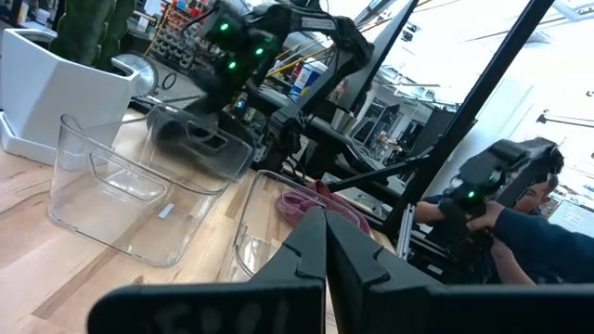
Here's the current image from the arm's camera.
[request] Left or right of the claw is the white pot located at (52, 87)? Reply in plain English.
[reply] I'm going with left.
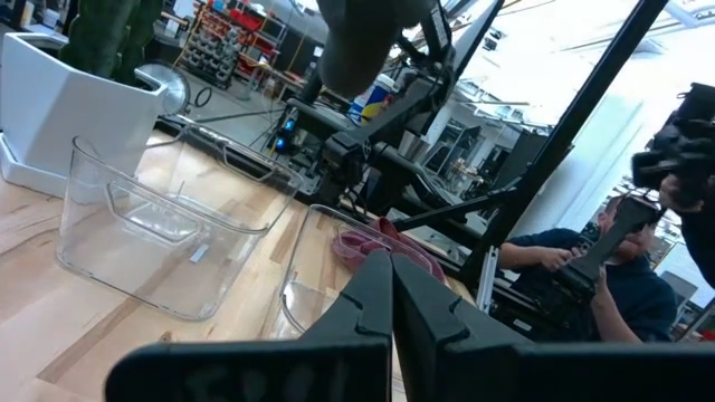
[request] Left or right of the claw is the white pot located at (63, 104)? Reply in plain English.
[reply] I'm going with left.
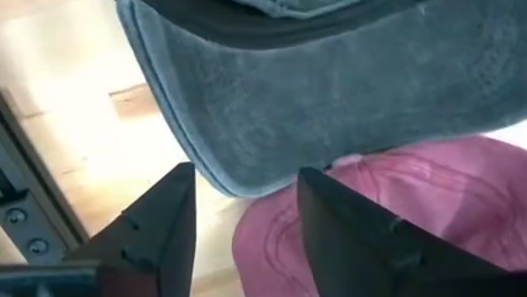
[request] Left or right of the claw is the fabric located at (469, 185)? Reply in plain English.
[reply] I'm going with right.
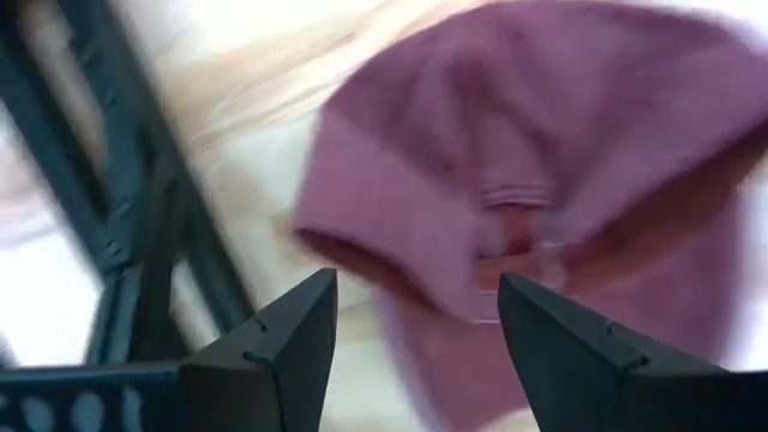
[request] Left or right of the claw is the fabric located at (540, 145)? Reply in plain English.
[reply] I'm going with right.
